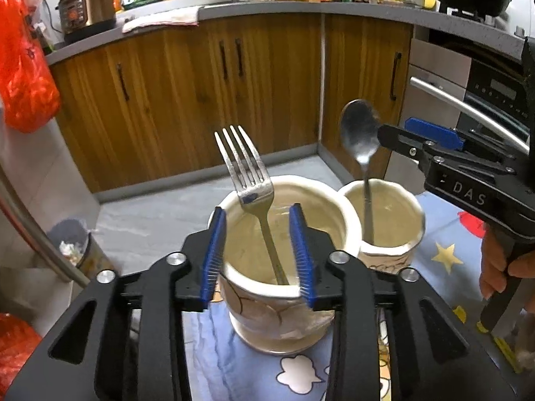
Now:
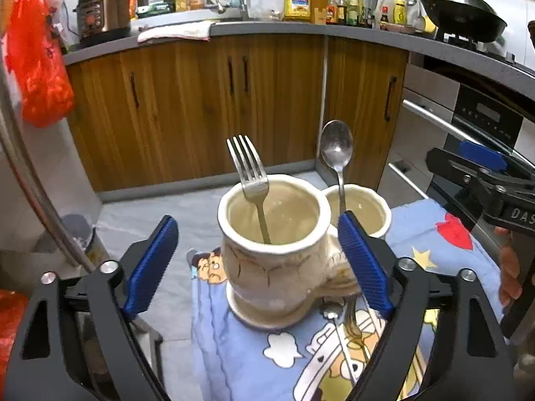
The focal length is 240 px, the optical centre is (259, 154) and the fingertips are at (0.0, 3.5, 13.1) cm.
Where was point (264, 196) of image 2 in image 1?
[268, 205]
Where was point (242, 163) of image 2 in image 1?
[237, 165]
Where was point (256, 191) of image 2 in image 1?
[256, 199]
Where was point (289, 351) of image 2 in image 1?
[306, 375]
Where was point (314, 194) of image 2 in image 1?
[331, 197]
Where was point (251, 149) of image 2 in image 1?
[247, 144]
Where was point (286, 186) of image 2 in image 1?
[294, 190]
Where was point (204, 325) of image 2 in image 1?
[207, 352]
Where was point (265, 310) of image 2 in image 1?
[277, 338]
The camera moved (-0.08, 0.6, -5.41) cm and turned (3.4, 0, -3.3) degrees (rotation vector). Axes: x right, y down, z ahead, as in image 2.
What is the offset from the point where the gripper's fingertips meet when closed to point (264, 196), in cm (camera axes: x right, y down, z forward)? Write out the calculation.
In image 1: (268, 205)
Lens distortion: small
With the camera's turn undone = (268, 205) rotated by (-3.4, 0, 3.3) degrees = (265, 221)
Shift in y = 221 - 196 = 25 px
Pixels from centre = 221 - 154 = 67 px
Depth = (focal length · move down - pixels from centre · move ahead) / shift = (240 · 0.6 - 67 · (-5.41)) / 25 = (144 - (-362.47)) / 25 = 506.47 / 25 = 20.3 cm
Right of the camera = (x - centre x) · depth / focal length = (264 - 259) · 20.3 / 240 = 0.4 cm
Down from the camera = (y - centre y) · depth / focal length = (196 - 154) · 20.3 / 240 = 3.6 cm
From the fingertips = (right, down, depth) - fingertips = (0.4, 3.6, 20.3) - (0.0, 3.5, 13.1) = (0.4, 0.1, 7.2) cm
Is that point where the fingertips would close? no
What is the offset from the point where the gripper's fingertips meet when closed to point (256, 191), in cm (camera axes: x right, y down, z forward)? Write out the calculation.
In image 1: (256, 199)
Lens distortion: small
With the camera's turn undone = (256, 199) rotated by (-3.4, 0, 3.3) degrees = (253, 214)
Shift in y = 214 - 191 = 23 px
Pixels from centre = 214 - 154 = 60 px
Depth = (focal length · move down - pixels from centre · move ahead) / shift = (240 · 0.6 - 60 · (-5.41)) / 23 = (144 - (-324.6)) / 23 = 468.6 / 23 = 20.4 cm
Right of the camera = (x - centre x) · depth / focal length = (256 - 259) · 20.4 / 240 = -0.3 cm
Down from the camera = (y - centre y) · depth / focal length = (191 - 154) · 20.4 / 240 = 3.1 cm
From the fingertips = (right, down, depth) - fingertips = (-0.3, 3.1, 20.4) - (0.0, 3.5, 13.1) = (-0.3, -0.4, 7.3) cm
Is that point where the fingertips would close? no
